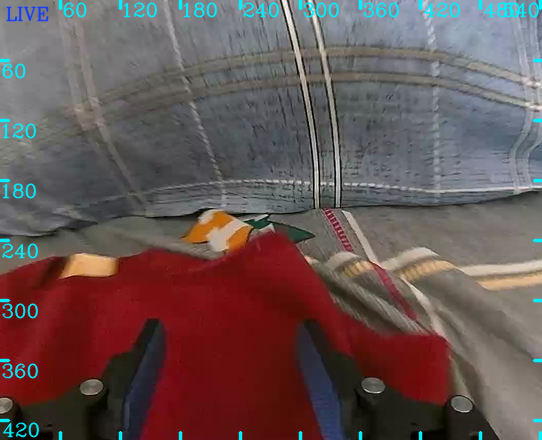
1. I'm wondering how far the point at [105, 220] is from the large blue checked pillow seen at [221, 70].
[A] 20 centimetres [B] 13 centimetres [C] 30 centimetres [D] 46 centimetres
[A]
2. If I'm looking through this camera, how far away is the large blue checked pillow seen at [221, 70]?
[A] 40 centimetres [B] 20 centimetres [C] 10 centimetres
[B]
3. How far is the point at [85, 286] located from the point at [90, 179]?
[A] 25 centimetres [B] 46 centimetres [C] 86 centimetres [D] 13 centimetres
[D]
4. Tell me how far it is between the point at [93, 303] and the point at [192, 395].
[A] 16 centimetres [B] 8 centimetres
[B]
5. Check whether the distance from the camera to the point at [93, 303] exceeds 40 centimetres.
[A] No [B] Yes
[A]
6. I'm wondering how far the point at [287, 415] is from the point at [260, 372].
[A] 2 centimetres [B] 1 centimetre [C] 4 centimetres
[A]
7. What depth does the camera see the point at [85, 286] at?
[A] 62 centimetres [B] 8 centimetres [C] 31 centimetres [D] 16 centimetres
[D]
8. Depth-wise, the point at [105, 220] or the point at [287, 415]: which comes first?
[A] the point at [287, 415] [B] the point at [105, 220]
[A]
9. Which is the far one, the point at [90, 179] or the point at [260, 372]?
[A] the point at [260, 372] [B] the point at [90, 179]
[B]
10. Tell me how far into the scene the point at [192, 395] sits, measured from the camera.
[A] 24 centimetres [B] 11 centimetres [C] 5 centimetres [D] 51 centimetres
[B]
